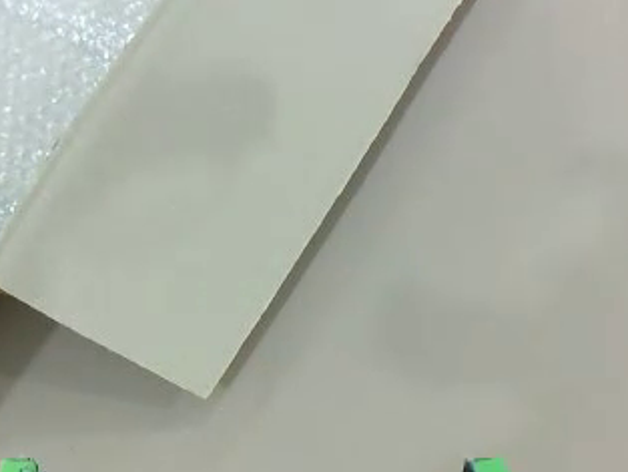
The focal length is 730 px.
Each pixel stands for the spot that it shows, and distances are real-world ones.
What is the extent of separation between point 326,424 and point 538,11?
270 millimetres

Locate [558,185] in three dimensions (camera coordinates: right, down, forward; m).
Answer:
(0.137, -0.030, 0.394)

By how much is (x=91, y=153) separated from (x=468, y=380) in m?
0.222

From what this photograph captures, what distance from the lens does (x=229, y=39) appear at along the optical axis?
312mm

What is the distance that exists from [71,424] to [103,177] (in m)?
0.145

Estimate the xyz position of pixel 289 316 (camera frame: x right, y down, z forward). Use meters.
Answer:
(-0.012, 0.041, 0.375)

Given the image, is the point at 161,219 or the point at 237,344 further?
the point at 237,344

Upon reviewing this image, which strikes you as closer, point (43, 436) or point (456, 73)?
point (43, 436)

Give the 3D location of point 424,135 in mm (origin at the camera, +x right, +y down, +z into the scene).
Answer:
(60, -55, 394)

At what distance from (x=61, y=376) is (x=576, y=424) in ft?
0.920

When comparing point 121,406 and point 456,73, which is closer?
point 121,406

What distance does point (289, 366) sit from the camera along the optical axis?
370 millimetres

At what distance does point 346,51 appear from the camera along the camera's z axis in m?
0.347

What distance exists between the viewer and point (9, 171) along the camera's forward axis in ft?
1.226

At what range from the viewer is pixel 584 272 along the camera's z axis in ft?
1.268

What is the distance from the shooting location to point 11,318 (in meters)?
0.368

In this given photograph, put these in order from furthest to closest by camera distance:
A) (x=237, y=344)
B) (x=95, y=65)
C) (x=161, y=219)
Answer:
(x=95, y=65) > (x=237, y=344) > (x=161, y=219)

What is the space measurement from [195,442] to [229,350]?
0.059m

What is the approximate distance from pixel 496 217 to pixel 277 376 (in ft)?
0.476

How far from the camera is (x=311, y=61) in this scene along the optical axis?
1.106ft

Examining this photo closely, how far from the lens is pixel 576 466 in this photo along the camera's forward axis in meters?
0.369

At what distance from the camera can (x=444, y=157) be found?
39.3 centimetres

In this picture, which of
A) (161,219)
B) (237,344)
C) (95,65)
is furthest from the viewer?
(95,65)
